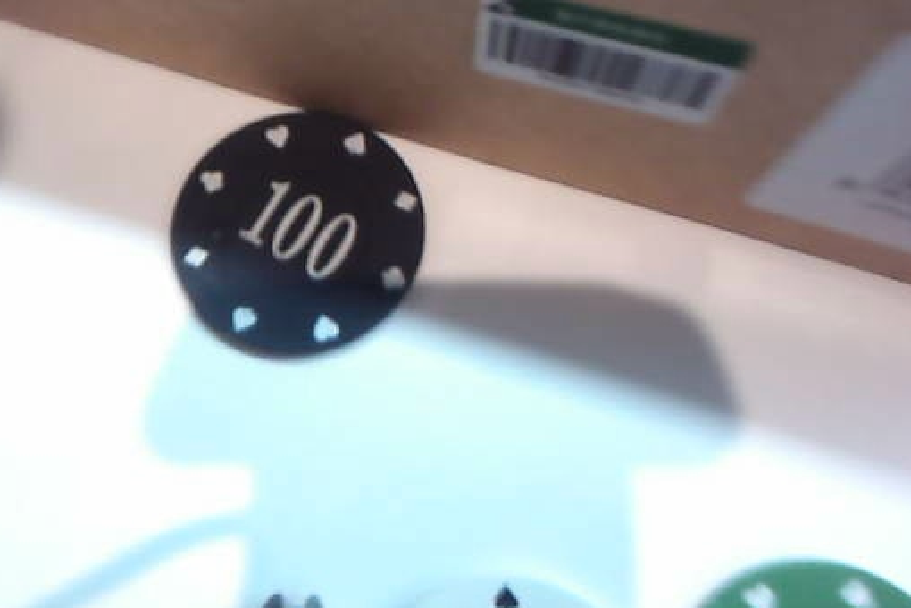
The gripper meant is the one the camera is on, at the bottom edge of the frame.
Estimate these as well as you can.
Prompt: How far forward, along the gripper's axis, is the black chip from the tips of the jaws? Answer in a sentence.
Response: Projected onto the approach axis, the distance from the fingertips to the black chip comes to 4.8 cm.

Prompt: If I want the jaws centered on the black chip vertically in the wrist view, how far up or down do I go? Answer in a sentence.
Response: The TCP, moving up or down in the tool frame to center on the black chip, needs to go 2.5 cm up.

